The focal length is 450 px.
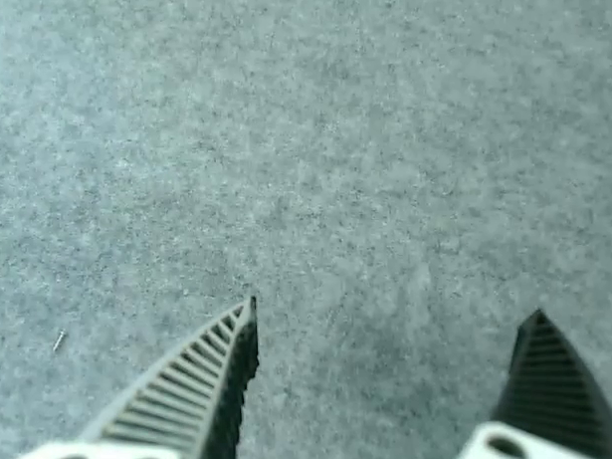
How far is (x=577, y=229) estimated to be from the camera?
0.222 m

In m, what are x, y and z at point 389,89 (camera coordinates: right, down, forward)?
(0.049, -0.082, 0.262)

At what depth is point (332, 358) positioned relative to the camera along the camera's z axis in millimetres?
201

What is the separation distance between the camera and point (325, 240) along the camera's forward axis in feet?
0.736

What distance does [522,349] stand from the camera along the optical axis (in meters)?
0.099

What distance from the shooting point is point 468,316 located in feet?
0.677

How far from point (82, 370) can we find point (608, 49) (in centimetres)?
33.6

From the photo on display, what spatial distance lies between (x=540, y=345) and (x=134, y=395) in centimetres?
8.6

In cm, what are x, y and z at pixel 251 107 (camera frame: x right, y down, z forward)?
(-3.2, -7.1, 26.1)

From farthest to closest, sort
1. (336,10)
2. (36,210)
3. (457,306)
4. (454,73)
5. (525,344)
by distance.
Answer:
1. (336,10)
2. (454,73)
3. (36,210)
4. (457,306)
5. (525,344)

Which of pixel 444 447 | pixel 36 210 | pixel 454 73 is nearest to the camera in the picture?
pixel 444 447

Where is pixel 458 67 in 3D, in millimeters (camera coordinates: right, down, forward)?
(90, -96, 266)

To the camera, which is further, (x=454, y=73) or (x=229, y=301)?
(x=454, y=73)

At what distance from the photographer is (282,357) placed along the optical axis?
0.665ft

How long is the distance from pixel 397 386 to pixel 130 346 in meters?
0.122

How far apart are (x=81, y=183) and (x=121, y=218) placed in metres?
0.034

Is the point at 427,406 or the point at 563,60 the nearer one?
the point at 427,406

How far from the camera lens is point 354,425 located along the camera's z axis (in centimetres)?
19.0

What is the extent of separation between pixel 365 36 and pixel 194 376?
24.7 centimetres

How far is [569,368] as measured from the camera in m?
0.091

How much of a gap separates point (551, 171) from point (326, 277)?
5.15 inches

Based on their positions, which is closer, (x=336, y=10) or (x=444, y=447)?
(x=444, y=447)

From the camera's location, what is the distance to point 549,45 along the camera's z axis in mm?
270
